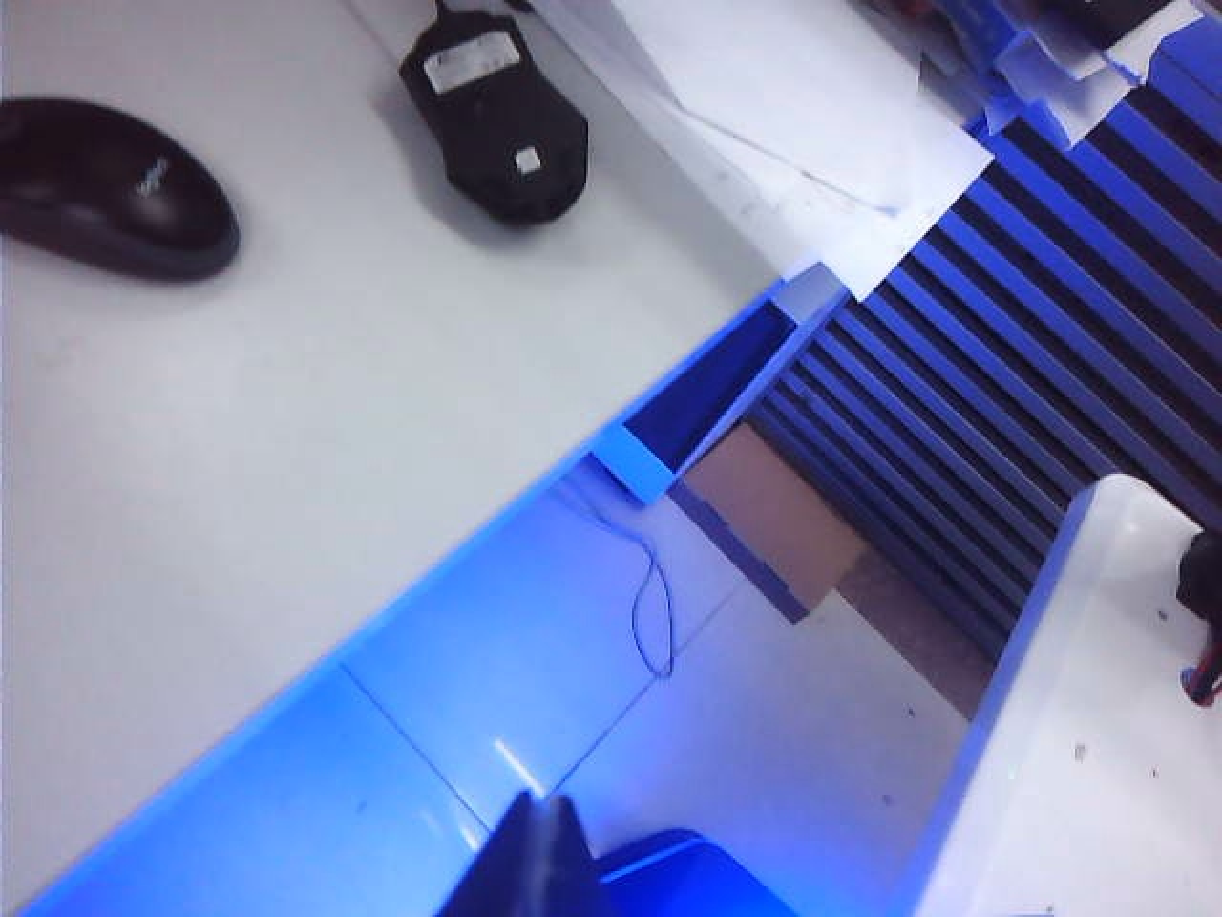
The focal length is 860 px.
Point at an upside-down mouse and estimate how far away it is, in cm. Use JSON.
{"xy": [491, 121], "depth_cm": 39.9}
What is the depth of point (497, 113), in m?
0.40
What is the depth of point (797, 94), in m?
0.56
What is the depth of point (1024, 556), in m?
1.21
